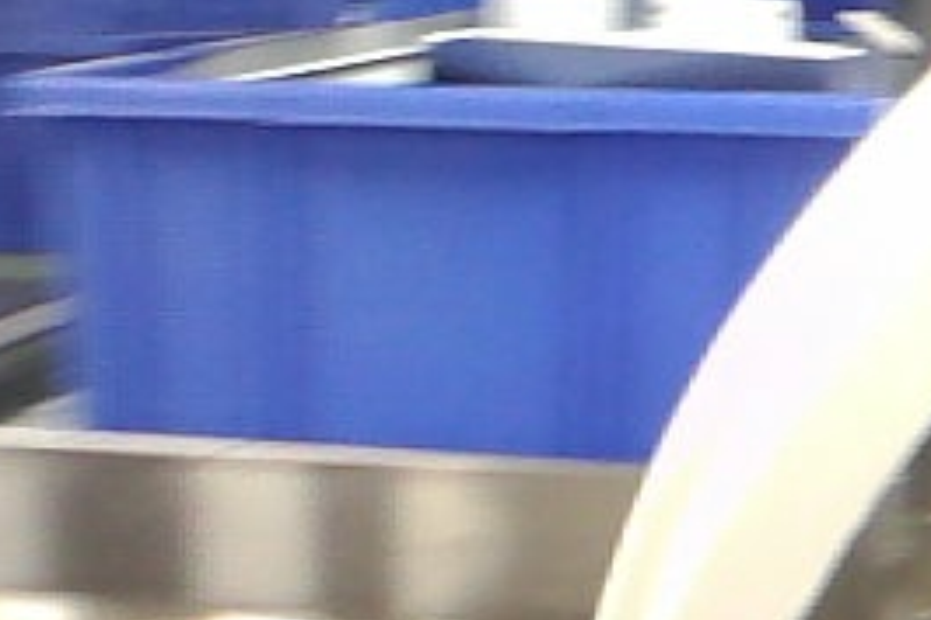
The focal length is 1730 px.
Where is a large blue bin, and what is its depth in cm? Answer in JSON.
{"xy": [467, 267], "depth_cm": 71.1}
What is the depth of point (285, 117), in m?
0.703
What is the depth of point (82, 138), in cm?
73.4
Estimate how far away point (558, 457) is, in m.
0.716
